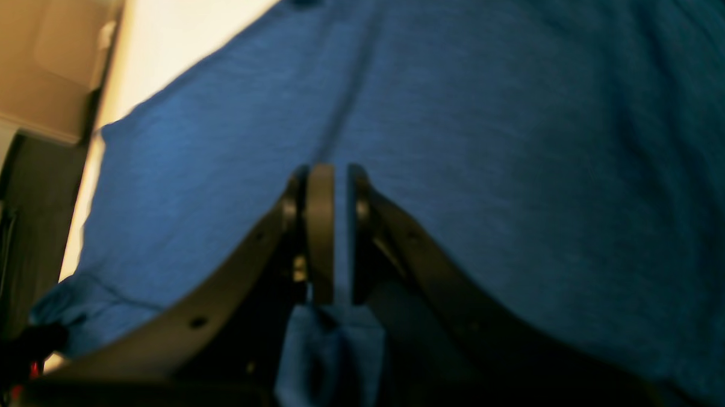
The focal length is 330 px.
- depth order point <159, 156> vs point <687, 148> - farther: Point <159, 156>
- depth order point <647, 209> vs point <289, 66> - farther: Point <289, 66>
- depth order point <526, 297> vs point <235, 127> - farther: Point <235, 127>
